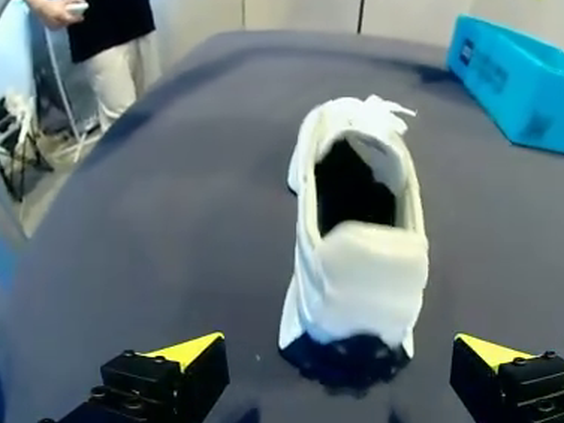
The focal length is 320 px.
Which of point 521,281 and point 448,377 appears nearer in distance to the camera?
point 448,377

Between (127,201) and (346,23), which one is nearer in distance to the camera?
(127,201)

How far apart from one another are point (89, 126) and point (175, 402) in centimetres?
264.4

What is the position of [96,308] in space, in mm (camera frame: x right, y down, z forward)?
(-165, 80, 231)

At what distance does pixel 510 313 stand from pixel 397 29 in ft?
5.57

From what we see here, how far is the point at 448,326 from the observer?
0.20 metres

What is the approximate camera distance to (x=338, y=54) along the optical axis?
64.8 centimetres

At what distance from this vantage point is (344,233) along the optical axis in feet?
0.41

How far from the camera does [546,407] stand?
3.9 cm

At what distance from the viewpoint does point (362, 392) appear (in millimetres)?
177

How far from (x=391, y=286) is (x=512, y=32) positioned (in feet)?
2.64

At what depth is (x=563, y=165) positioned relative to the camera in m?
0.35

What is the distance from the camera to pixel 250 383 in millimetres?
188

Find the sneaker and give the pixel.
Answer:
[358, 217]

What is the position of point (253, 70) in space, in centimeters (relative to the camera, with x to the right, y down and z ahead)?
(-6.4, -27.3, 57.3)

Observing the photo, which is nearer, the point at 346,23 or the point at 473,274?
the point at 473,274

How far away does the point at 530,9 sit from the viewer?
1.09 m

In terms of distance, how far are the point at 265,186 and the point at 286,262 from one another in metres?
0.10
